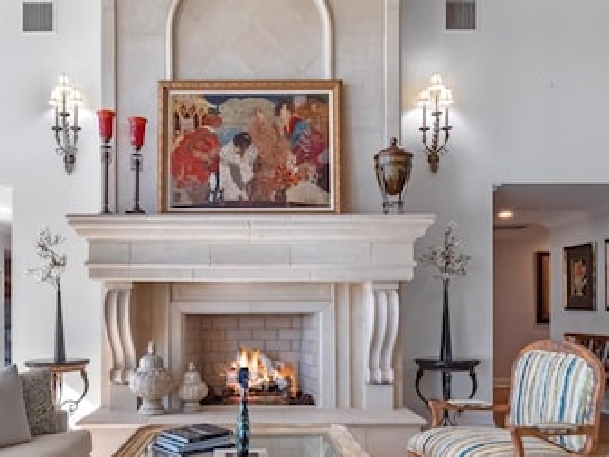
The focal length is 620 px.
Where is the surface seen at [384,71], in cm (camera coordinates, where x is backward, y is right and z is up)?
(-473, 56, 112)

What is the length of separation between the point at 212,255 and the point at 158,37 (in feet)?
5.57

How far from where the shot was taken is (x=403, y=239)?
434 cm

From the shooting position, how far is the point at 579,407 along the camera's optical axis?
9.71 ft

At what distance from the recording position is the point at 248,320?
485cm

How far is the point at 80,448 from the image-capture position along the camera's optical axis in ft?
9.98

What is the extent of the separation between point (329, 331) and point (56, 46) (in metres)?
3.16

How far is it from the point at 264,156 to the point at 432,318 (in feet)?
6.21

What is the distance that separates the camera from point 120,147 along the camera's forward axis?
14.6 ft

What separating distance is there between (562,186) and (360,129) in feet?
6.32

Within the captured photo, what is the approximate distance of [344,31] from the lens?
4.76 metres

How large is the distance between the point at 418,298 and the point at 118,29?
3.07 meters

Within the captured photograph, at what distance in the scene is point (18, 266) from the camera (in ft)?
15.7

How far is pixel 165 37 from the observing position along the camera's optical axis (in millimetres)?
4633

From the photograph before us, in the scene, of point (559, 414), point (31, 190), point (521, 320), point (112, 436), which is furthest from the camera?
point (521, 320)

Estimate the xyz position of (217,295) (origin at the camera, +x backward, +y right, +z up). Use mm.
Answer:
(-4569, -658, -508)

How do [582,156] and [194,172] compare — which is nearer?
[194,172]

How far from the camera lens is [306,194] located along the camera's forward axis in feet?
14.9

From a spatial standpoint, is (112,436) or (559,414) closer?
(559,414)

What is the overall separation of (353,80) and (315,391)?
91.4 inches

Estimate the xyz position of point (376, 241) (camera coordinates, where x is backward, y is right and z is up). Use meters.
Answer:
(-4.32, 0.49, -0.10)

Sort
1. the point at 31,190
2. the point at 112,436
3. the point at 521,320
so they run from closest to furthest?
the point at 112,436
the point at 31,190
the point at 521,320

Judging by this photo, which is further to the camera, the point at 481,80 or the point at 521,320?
the point at 521,320
